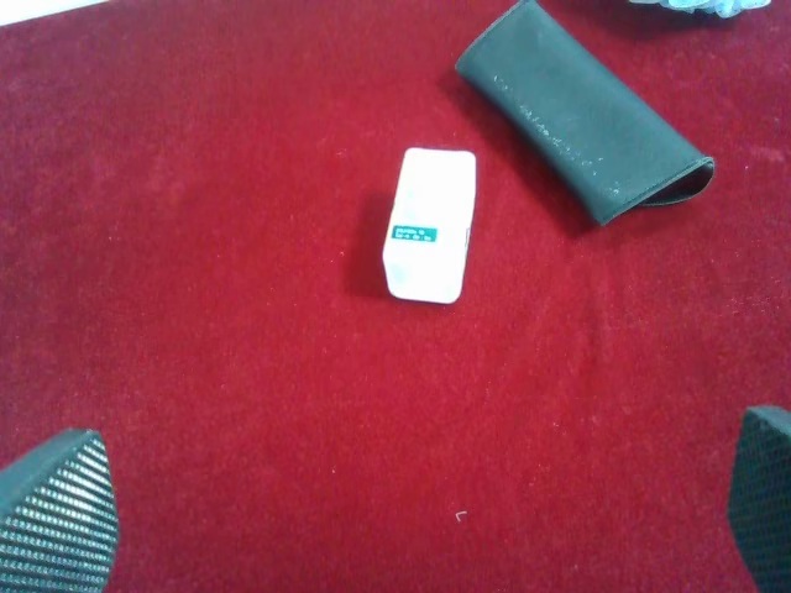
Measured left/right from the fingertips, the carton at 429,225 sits 0.6 in right.
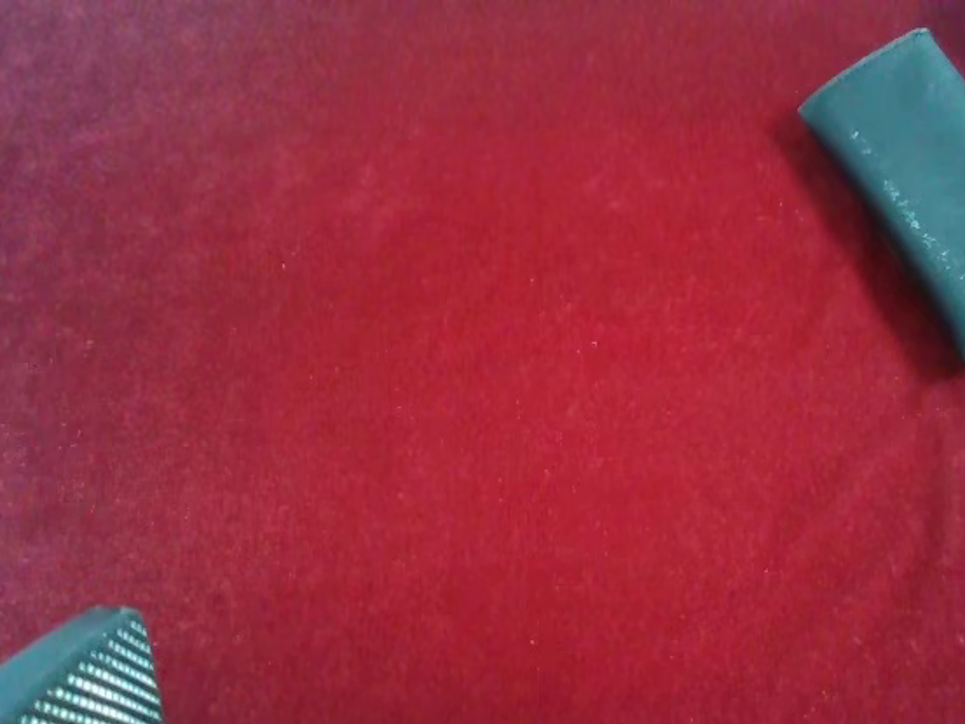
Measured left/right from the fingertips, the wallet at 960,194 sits 6.5 in right.
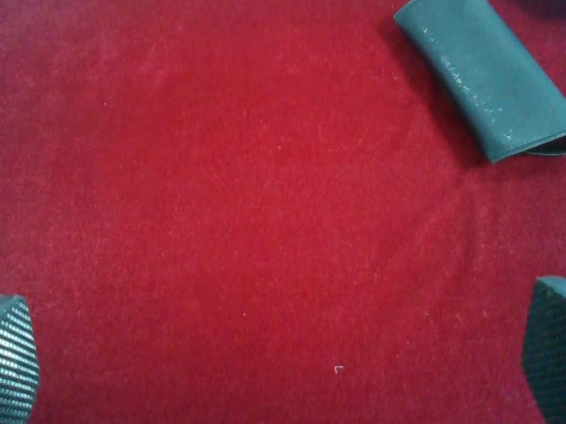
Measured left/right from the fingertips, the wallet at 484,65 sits 6.5 in right.
